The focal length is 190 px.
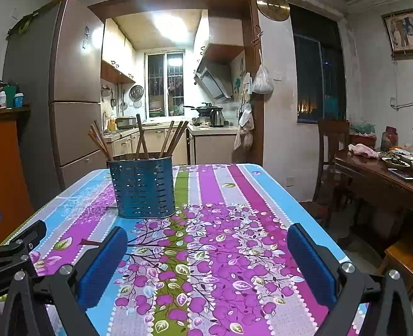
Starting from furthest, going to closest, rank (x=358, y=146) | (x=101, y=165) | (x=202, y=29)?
1. (x=202, y=29)
2. (x=101, y=165)
3. (x=358, y=146)

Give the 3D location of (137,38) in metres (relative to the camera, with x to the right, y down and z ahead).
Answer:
(-1.127, -2.143, 2.514)

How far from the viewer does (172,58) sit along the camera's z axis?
10.988ft

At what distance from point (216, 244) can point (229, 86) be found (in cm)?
235.0

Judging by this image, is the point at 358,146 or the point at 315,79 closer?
the point at 358,146

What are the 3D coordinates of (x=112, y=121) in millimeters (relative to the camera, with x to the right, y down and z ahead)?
(-1516, -756, 2810)

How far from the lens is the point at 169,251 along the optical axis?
0.323 m

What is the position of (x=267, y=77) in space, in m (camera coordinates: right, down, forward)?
(0.499, -0.757, 1.437)

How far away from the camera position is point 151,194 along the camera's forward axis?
1.364 feet

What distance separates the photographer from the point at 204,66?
227.8 cm

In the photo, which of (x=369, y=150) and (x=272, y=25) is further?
(x=272, y=25)

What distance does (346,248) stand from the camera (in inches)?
43.56

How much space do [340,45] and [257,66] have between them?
135.6cm

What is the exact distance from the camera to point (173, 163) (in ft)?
11.010

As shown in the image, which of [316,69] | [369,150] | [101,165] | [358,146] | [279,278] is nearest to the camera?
[279,278]

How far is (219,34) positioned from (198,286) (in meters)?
2.011

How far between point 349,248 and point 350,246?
0.030 metres

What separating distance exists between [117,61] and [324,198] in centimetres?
300.7

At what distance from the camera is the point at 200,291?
0.235 m

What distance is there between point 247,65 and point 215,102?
137.3 cm

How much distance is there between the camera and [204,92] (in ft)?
11.230

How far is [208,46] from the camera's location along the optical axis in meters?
1.702

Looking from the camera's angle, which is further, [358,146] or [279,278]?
[358,146]
